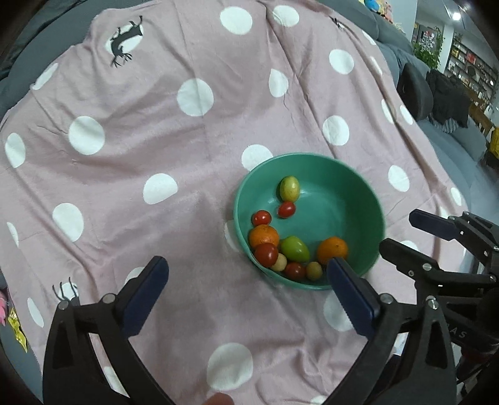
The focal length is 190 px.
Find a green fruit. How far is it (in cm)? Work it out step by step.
Pixel: (295, 248)
Opposite edges: (287, 258), (303, 242)
Apparent size = sqrt((303 - 287)^2 + (258 - 242)^2) = 23 px
True size ≈ 3.1 cm
Depth = focal length * true size / apparent size = 190 * 3.1 / 23 = 25.6 cm
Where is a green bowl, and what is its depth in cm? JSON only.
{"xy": [358, 190], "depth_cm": 26.4}
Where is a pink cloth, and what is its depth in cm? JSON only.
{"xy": [186, 155], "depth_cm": 34.0}
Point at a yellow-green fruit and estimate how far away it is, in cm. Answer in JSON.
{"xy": [289, 188], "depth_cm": 29.8}
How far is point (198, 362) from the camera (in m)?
0.18
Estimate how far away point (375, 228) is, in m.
0.22
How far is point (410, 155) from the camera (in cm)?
35.6
